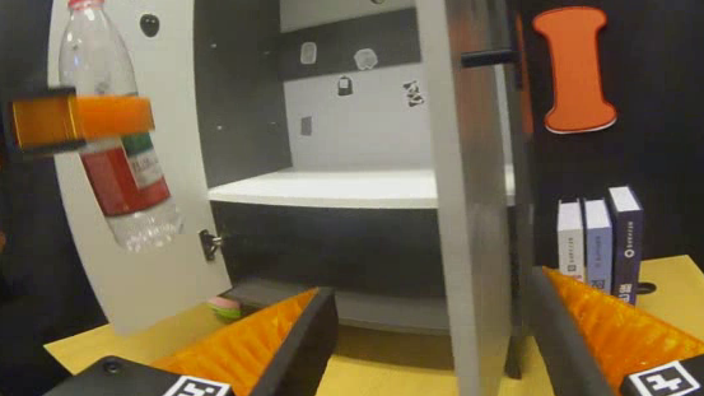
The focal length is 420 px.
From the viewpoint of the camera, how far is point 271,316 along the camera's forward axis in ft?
0.45

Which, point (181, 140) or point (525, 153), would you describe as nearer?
point (525, 153)

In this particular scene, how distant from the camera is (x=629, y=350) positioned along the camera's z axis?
0.08 meters

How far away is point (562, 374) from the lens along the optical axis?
0.316 ft

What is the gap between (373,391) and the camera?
56.6 centimetres

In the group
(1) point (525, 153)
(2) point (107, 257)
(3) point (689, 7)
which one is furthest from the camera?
(3) point (689, 7)

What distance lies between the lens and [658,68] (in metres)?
0.65

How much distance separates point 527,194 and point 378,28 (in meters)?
0.50

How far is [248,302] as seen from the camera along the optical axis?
698 mm

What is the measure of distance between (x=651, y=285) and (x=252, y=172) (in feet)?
2.77

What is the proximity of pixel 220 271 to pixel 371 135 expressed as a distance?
0.42 m

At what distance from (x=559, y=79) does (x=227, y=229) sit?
0.76m

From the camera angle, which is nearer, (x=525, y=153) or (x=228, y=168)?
(x=525, y=153)

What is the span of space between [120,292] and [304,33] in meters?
0.67

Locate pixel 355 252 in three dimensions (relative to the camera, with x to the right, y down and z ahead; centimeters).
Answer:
(0.6, 13.3, 85.9)

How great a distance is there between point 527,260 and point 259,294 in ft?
1.54

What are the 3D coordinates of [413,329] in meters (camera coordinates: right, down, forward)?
(0.080, 0.222, 0.568)

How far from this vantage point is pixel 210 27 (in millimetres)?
638

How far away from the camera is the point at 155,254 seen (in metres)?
0.58

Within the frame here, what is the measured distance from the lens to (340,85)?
31.50 inches

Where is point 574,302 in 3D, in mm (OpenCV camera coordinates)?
(71, 44, 118)

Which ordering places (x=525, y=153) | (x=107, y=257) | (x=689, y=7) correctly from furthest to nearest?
1. (x=689, y=7)
2. (x=107, y=257)
3. (x=525, y=153)

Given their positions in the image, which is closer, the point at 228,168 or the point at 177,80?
the point at 177,80
